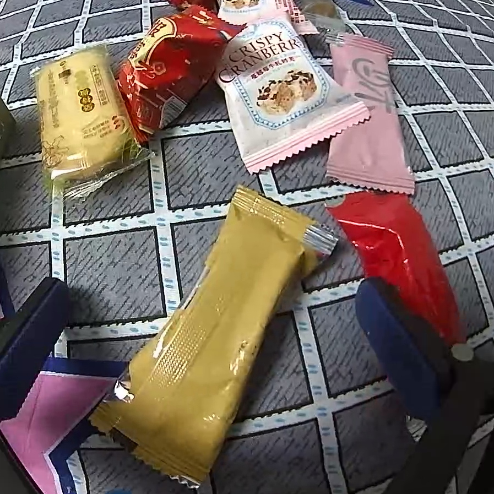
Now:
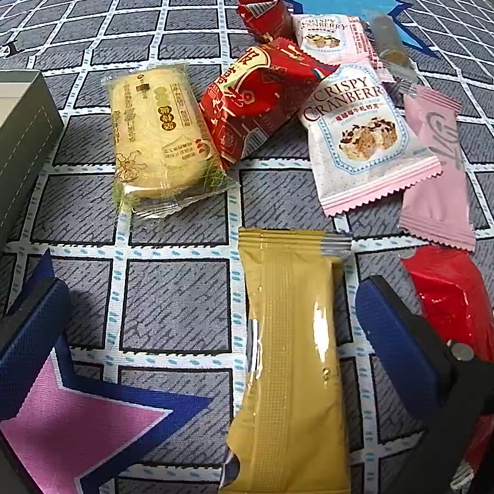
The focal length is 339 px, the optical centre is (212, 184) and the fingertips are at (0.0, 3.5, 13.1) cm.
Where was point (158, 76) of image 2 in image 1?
[79, 60]
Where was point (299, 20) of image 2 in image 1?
out of view
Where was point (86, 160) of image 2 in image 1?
[20, 152]
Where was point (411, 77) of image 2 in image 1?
[338, 26]
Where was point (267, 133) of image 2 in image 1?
[185, 99]
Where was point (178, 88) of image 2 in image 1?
[96, 69]
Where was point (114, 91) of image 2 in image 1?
[40, 81]
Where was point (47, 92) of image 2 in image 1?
out of view
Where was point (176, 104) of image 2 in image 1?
[95, 85]
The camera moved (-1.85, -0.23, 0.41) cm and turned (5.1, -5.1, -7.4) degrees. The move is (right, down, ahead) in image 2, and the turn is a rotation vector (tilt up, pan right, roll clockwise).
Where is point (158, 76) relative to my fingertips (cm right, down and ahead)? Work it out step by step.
Same point in image 1: (79, 60)
Lens distortion: too large to triangulate
Depth ≈ 15.9 cm
Right of the camera ≈ -2.6 cm
Down from the camera ≈ -5.3 cm
Offset = (right, down, depth) - fingertips = (-2.6, -5.3, 15.9) - (0.0, 3.5, 13.1) = (-2.6, -8.8, 2.8) cm
Between the fingers? no
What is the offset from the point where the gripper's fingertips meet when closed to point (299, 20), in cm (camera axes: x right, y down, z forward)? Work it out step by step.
Same point in image 1: out of view, so can't triangulate
Depth ≈ 19.4 cm
Right of the camera ≈ 5.6 cm
Down from the camera ≈ -10.6 cm
Offset = (right, down, depth) - fingertips = (5.6, -10.6, 19.4) - (0.0, 3.5, 13.1) = (5.6, -14.1, 6.3) cm
Between the fingers? no
